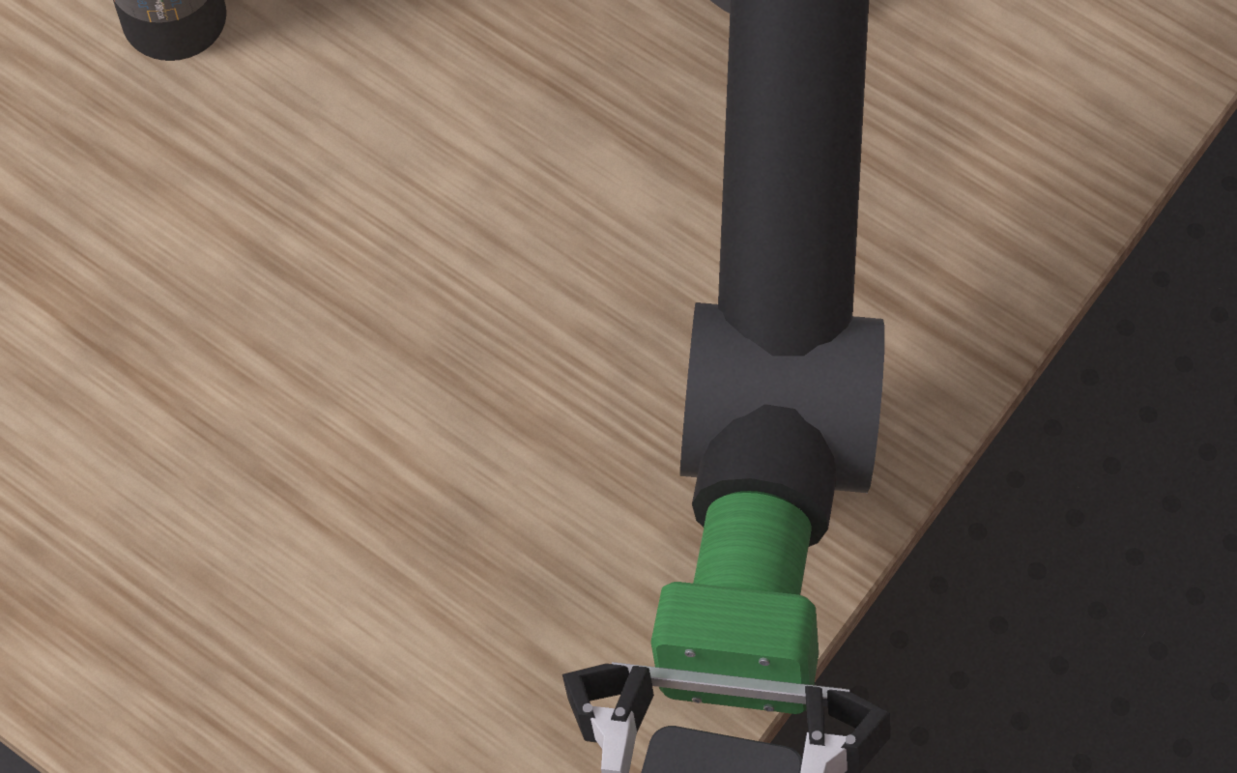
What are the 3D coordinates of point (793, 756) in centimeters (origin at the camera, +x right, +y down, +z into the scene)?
(7.8, 16.5, 115.1)

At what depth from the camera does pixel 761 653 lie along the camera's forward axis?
1.157 m

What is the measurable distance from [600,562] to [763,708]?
0.530 ft

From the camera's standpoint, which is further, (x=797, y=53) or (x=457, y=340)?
(x=457, y=340)

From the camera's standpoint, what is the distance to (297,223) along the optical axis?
140.9 cm

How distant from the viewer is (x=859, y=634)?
196.5 centimetres

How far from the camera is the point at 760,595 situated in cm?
117.2

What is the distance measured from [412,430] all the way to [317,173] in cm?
16.5

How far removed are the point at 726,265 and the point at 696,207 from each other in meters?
0.174

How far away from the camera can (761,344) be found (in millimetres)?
1234

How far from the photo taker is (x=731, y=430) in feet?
4.024

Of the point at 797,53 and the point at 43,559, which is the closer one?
the point at 797,53

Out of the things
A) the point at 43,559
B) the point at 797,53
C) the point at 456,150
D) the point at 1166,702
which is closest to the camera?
the point at 797,53

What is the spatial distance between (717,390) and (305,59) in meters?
0.367

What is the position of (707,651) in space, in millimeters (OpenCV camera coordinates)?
(40, 120, 1163)

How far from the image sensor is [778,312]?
48.36 inches

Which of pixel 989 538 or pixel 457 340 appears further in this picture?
pixel 989 538

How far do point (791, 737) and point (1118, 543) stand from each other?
30.1 cm

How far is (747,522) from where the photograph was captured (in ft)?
3.937

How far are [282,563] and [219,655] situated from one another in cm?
5.8

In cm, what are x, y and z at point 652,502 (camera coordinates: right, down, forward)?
(1.8, 6.1, 134.1)

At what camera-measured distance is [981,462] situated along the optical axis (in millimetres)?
2024

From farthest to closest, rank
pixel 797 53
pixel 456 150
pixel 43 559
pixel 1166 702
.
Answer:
pixel 1166 702 → pixel 456 150 → pixel 43 559 → pixel 797 53
